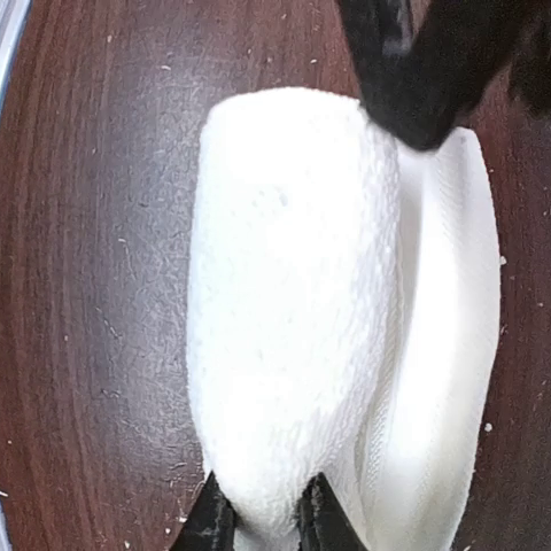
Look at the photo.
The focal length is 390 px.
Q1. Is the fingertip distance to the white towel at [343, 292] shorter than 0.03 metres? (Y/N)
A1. N

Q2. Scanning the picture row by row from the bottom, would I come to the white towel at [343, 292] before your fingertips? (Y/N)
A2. N

